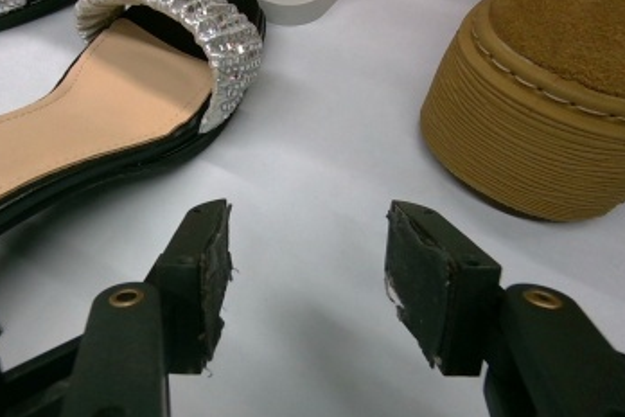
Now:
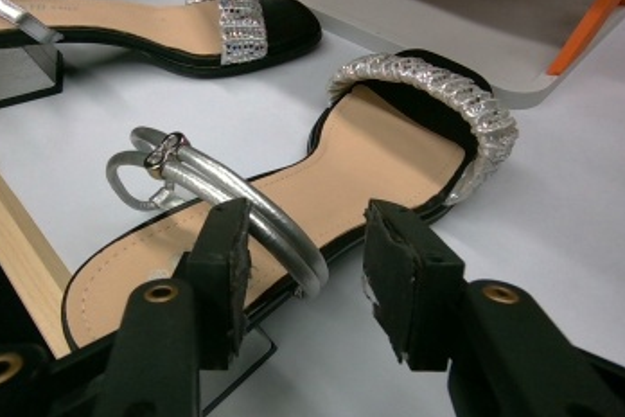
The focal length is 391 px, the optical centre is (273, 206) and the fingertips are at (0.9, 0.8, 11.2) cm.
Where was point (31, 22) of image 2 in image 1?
out of view
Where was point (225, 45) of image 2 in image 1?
out of view
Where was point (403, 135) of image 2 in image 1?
[159, 65]
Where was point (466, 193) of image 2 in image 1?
[215, 115]
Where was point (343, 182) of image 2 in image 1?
[70, 123]
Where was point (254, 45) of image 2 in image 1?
out of view
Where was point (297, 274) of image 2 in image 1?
out of view
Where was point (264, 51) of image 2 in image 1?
out of view
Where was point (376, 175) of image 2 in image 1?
[119, 112]
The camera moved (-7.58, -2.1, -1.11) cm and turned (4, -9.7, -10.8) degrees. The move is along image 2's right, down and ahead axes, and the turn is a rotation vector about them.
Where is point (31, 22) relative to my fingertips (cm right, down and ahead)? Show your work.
Same point in image 1: out of view, so can't triangulate
Estimated depth ≈ 22.0 cm
Right of the camera ≈ -13.8 cm
Down from the camera ≈ -10.4 cm
From the fingertips = (right, down, depth) - fingertips = (-13.8, -10.4, 22.0) - (0.9, 0.8, 11.2) = (-14.7, -11.2, 10.8) cm
Between the fingers? no
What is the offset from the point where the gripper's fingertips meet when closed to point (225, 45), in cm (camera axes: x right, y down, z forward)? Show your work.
Same point in image 1: out of view, so can't triangulate
Estimated depth ≈ 25.0 cm
Right of the camera = (x - centre x) · depth / focal length = (225 - 273) · 25.0 / 391 = -3.1 cm
Down from the camera = (y - centre y) · depth / focal length = (45 - 206) · 25.0 / 391 = -10.3 cm
From the fingertips = (right, down, depth) - fingertips = (-3.1, -10.3, 25.0) - (0.9, 0.8, 11.2) = (-4.0, -11.1, 13.8) cm
Between the fingers? no
